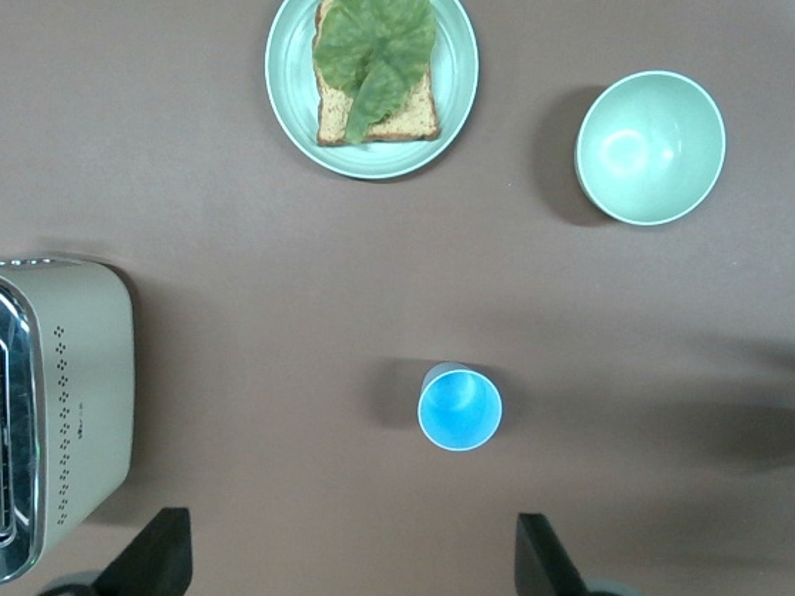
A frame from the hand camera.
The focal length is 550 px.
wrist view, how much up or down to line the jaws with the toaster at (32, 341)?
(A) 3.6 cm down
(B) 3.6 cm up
(B)
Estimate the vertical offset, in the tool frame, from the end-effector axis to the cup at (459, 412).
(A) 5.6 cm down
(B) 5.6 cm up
(A)
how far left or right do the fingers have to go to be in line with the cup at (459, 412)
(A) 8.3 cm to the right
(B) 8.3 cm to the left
(A)
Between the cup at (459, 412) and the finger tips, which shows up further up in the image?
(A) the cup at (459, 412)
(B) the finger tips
(A)
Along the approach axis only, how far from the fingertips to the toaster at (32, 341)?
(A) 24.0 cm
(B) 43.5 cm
(A)
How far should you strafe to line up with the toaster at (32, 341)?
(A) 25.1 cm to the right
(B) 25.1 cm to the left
(B)
